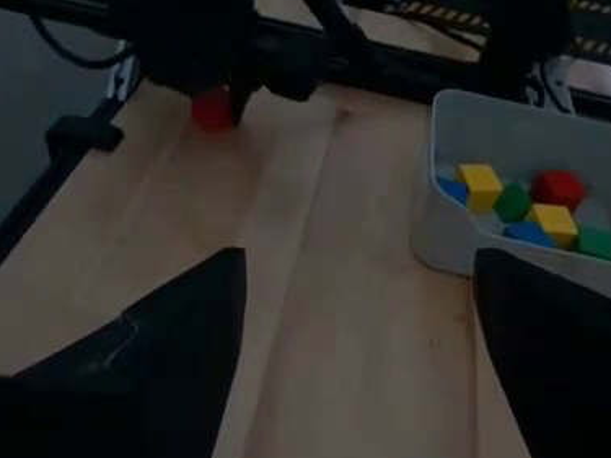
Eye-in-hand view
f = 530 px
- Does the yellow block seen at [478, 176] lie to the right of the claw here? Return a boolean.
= True
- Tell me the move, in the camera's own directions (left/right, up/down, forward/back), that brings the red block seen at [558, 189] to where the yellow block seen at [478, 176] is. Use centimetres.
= left by 7.0, then up by 1.1, then back by 0.5
